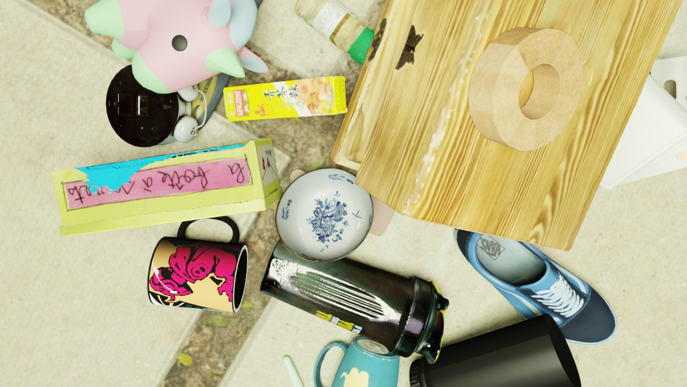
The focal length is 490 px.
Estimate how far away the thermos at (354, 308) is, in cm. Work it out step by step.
Edge pixels: (266, 268), (444, 328)
True span across the view ≈ 22.7 cm
Span in pixels = √((444 - 266)² + (328 - 268)²) = 188 px
Distance from the camera = focal length · true span / span in pixels = 490 · 22.7 / 188 = 59.2 cm
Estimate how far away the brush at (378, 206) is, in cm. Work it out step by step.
Edge pixels: (294, 170), (386, 229)
True span across the view ≈ 13.6 cm
Span in pixels = √((386 - 294)² + (229 - 170)²) = 109 px
Distance from the camera = focal length · true span / span in pixels = 490 · 13.6 / 109 = 61.1 cm
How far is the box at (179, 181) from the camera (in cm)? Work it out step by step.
Edge pixels: (58, 205), (277, 172)
True span across the view ≈ 25.0 cm
Span in pixels = √((277 - 58)² + (205 - 172)²) = 221 px
Distance from the camera = focal length · true span / span in pixels = 490 · 25.0 / 221 = 55.4 cm
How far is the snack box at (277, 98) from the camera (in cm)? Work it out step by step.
Edge pixels: (224, 104), (345, 94)
True span across the view ≈ 13.6 cm
Span in pixels = √((345 - 224)² + (104 - 94)²) = 121 px
Distance from the camera = focal length · true span / span in pixels = 490 · 13.6 / 121 = 55.1 cm
